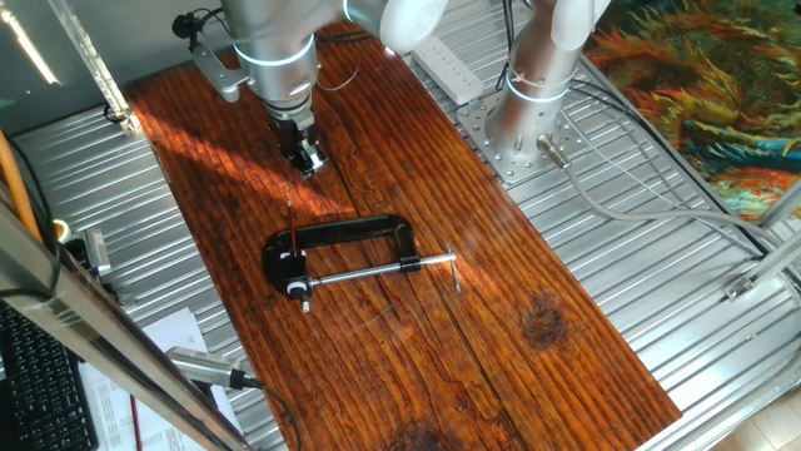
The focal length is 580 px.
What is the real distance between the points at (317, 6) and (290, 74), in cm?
9.7
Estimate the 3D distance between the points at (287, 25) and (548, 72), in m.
0.55
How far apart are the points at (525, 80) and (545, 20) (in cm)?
14.2
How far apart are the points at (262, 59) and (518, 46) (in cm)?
53.7
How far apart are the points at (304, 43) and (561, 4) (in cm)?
43.6
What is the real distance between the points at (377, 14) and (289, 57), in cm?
12.7
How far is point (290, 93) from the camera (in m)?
0.76
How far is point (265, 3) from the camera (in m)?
0.62
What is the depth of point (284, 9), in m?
0.64
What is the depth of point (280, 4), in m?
0.63
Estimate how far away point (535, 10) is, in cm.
96.8
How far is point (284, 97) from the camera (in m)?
0.76
